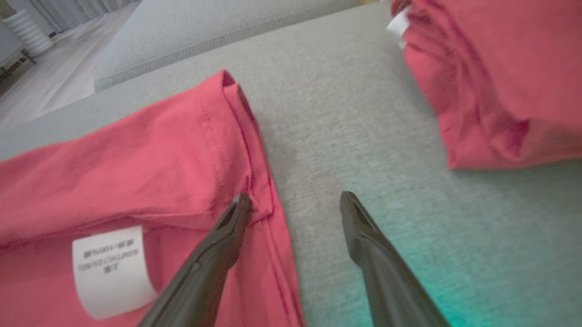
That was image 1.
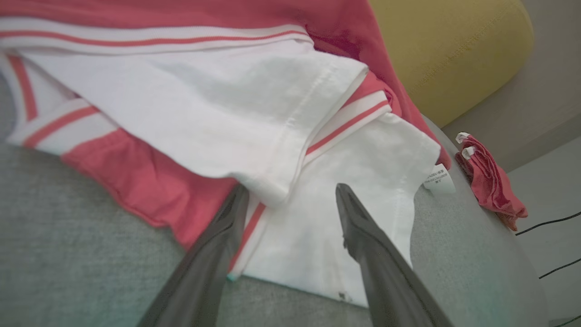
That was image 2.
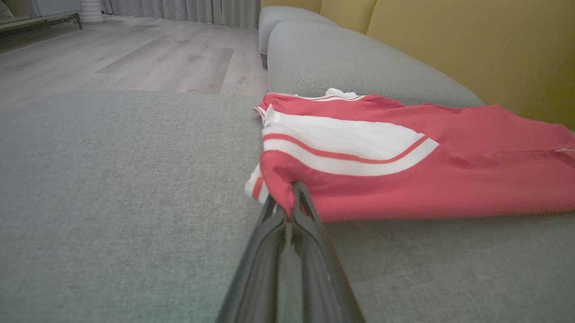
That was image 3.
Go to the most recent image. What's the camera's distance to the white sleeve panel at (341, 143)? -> Approximately 0.185 m.
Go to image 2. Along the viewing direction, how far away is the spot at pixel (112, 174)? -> Its depth is about 0.076 m.
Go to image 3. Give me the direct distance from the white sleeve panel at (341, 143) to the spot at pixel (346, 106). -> Just about 0.102 m.
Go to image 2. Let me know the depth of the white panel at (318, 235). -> The camera is 0.118 m from the white panel at (318, 235).
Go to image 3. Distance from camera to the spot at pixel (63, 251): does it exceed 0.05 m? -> yes
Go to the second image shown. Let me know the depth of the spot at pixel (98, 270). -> About 0.064 m.
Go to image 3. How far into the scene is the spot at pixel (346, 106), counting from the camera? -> Close to 0.266 m.
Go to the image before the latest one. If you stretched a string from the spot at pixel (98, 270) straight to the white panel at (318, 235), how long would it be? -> I'd say 0.090 m.
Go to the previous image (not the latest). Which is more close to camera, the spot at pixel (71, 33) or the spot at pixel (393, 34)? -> The spot at pixel (71, 33) is nearer.
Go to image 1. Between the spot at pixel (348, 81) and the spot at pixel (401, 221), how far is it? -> roughly 0.102 m
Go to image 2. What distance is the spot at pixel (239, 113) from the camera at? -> The spot at pixel (239, 113) sits about 0.118 m away.
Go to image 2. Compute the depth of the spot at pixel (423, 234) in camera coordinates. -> The spot at pixel (423, 234) sits about 0.179 m away.
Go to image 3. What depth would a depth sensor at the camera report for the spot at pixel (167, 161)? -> 0.165 m from the camera.
